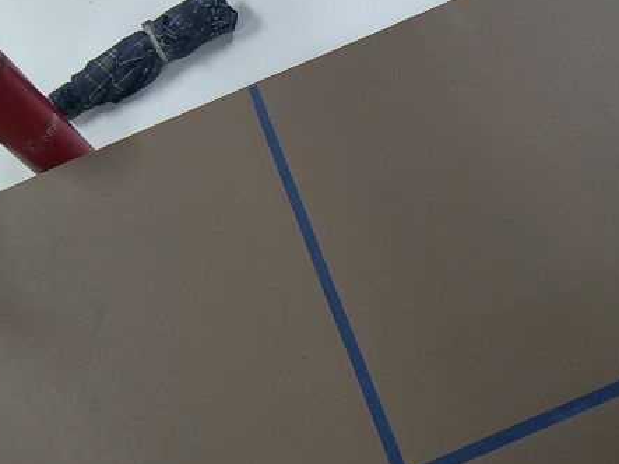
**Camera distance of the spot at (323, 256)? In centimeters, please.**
55.4

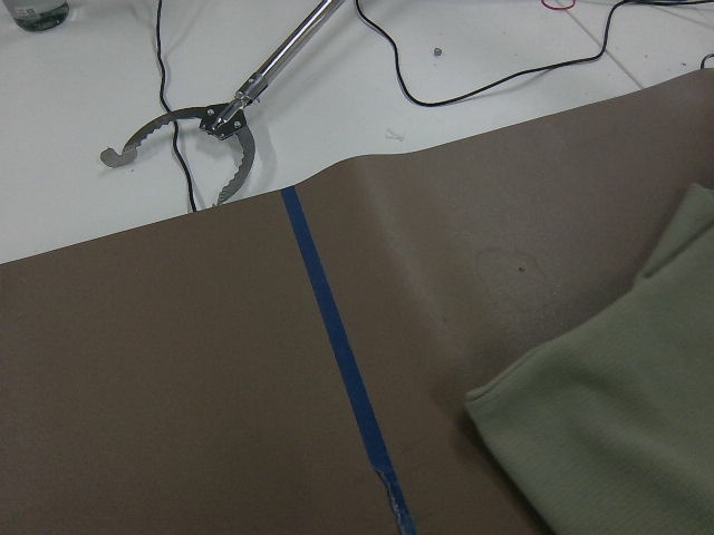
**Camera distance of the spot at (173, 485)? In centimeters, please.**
26.3

